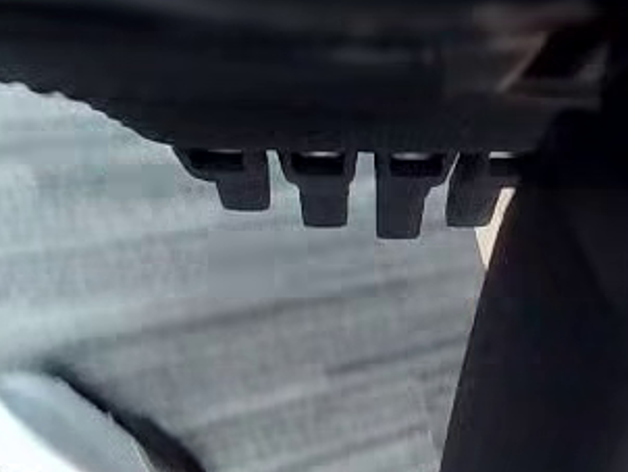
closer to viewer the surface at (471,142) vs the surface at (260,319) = surface at (471,142)
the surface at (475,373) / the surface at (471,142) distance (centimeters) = 2.7
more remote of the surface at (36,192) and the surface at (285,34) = surface at (36,192)
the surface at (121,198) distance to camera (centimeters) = 61.4
